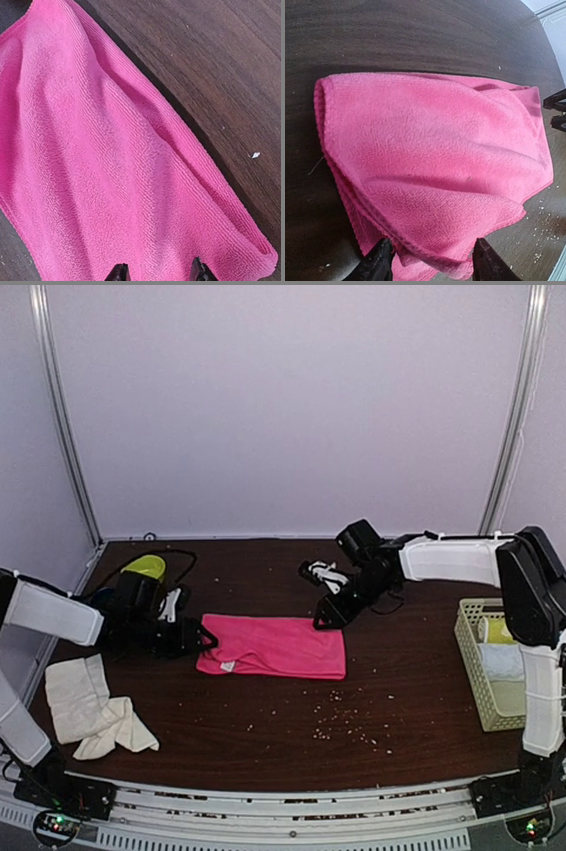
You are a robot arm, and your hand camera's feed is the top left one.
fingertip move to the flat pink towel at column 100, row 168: left 1 in, up 1 in, forward 2 in
